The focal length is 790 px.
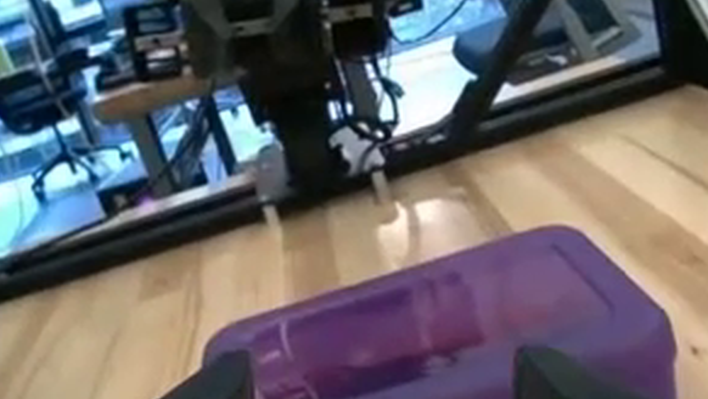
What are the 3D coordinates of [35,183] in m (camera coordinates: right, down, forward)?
(-1.575, -0.078, 3.830)

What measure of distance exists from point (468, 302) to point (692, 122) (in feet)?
1.26

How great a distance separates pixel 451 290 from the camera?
401mm

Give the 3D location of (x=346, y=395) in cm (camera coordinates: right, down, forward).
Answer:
(-0.3, 8.5, 34.0)

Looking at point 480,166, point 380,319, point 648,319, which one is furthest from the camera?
point 480,166

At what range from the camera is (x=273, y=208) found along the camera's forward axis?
2.437ft

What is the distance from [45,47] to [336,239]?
11.970 feet

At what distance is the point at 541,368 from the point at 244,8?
0.51 metres

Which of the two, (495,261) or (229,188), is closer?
(495,261)

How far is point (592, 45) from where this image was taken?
7.635 feet

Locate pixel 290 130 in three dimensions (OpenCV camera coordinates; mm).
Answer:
(-59, -64, 736)

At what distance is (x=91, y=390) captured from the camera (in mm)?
521

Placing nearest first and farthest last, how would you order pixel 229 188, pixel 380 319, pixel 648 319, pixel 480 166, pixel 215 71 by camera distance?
1. pixel 648 319
2. pixel 380 319
3. pixel 215 71
4. pixel 480 166
5. pixel 229 188

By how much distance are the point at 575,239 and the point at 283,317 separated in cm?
15.9

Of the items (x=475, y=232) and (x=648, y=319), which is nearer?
(x=648, y=319)

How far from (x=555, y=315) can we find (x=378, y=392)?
0.09 m

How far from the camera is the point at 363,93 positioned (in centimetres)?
75.0

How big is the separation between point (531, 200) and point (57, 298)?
43.3cm

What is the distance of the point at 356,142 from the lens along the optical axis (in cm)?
79.1

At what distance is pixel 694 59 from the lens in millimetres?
771

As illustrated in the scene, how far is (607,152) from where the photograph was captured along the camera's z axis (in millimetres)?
664

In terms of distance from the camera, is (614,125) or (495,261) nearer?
(495,261)

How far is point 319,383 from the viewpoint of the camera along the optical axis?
0.35m
